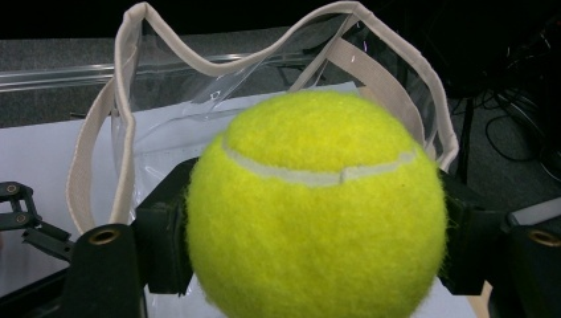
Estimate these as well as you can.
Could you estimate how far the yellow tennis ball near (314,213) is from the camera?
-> 0.05 meters.
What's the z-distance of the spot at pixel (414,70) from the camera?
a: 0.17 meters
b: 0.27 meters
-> b
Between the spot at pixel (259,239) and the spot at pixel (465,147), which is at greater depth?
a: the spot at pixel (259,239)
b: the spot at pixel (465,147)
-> b
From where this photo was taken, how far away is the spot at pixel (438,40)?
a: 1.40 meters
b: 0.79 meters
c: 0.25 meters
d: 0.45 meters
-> a
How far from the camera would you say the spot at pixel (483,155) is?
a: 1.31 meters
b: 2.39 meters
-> a
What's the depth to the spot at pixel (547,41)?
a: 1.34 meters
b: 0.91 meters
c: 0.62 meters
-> a
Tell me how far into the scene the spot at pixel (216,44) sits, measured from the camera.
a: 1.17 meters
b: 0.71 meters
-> a
